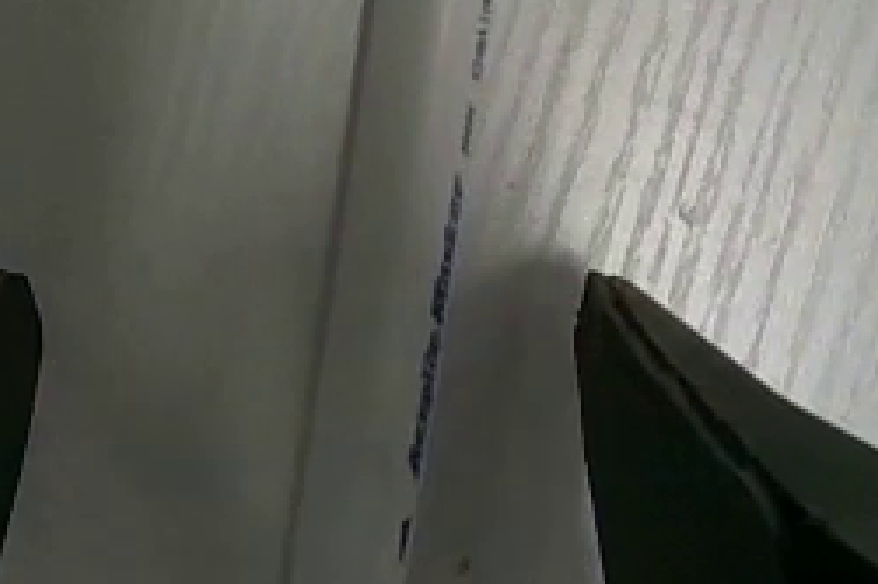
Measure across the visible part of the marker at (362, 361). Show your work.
Actual size ≈ 1.3 cm
Edge pixels: (320, 355), (437, 372)
Size in the image = sqrt((437 - 320)^2 + (372 - 355)^2) = 118 px
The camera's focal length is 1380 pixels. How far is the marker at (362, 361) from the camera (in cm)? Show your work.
Depth = focal length * actual size / size in the image = 1380 * 1.3 / 118 = 15.2 cm
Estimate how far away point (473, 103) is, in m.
0.152
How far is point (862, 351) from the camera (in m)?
0.157
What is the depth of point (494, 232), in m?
0.155
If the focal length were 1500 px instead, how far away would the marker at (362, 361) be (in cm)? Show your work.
Depth = focal length * actual size / size in the image = 1500 * 1.3 / 118 = 16.5 cm
